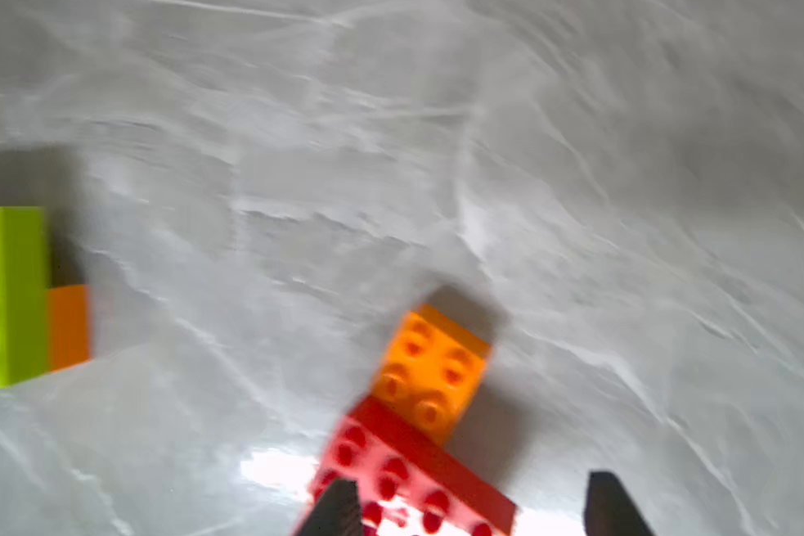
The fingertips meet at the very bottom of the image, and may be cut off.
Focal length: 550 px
Looking at the image, does the orange lego brick at pixel x=67, y=299 sit to the right of the end effector? Return a boolean.
False
Along the gripper's forward direction, how far do the fingertips have left to the orange lego brick at pixel x=67, y=299? Measure in inches. Just the number.
5.0
How far is the small orange plastic brick at pixel x=438, y=357 displaced sideways from the gripper fingers? Measure in inches. Just the number. Positive means left.
0.3
what depth is the small orange plastic brick at pixel x=438, y=357 at
Measure in inches. Just the number.
7.5
